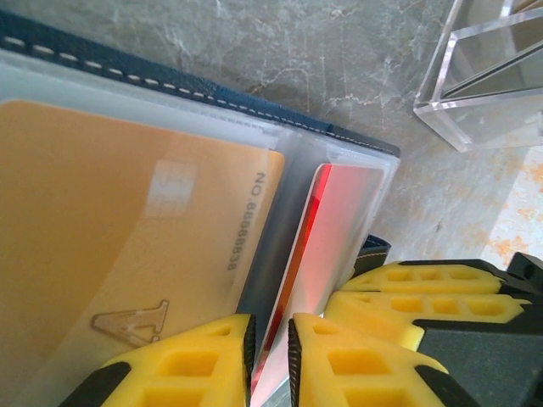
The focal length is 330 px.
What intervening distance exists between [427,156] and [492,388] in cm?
11.8

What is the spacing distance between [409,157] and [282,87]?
0.103m

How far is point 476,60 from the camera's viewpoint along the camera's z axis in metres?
0.133

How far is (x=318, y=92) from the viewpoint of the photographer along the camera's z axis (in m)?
0.095

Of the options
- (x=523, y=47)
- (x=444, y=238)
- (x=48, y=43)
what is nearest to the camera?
(x=48, y=43)

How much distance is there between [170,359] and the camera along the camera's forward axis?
6.8cm

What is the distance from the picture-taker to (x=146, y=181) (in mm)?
56

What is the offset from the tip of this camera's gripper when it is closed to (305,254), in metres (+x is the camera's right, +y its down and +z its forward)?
(0.010, -0.020, 0.001)

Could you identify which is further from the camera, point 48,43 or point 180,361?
point 180,361

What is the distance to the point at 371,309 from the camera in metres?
0.114

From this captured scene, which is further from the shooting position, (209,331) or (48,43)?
(209,331)

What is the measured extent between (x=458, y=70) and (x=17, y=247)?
158 mm

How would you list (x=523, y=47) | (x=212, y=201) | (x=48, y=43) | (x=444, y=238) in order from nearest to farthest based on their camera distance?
1. (x=48, y=43)
2. (x=212, y=201)
3. (x=523, y=47)
4. (x=444, y=238)

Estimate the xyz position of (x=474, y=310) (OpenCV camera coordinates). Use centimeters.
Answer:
(7.0, 3.6, 11.1)

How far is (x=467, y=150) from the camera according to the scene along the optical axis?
219 millimetres

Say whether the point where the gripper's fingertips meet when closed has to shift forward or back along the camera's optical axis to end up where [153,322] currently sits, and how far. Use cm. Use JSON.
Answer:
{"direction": "back", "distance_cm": 2.5}

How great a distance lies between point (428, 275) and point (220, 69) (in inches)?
4.60

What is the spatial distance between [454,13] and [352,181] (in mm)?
95

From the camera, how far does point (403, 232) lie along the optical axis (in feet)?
0.663

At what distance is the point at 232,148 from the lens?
6.6 centimetres

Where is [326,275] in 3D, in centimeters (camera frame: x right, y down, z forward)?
(2.0, 2.4, 11.4)

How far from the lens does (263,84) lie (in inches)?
3.13

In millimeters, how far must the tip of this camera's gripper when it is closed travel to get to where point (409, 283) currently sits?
65

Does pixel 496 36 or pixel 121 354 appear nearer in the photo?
pixel 121 354

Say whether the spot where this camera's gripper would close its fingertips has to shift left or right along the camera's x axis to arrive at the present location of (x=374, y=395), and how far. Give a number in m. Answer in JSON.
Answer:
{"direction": "right", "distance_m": 0.018}

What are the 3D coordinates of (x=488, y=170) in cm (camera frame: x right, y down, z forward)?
(21.4, -3.3, 32.1)

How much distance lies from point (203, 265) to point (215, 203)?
1.5cm
